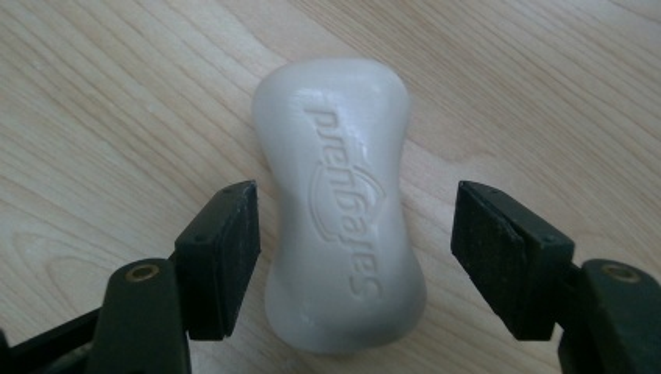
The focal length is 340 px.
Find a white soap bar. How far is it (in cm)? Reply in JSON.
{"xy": [348, 292], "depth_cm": 8.0}
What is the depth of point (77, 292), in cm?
12.2
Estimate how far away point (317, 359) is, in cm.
12.3
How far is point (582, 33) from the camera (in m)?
0.13
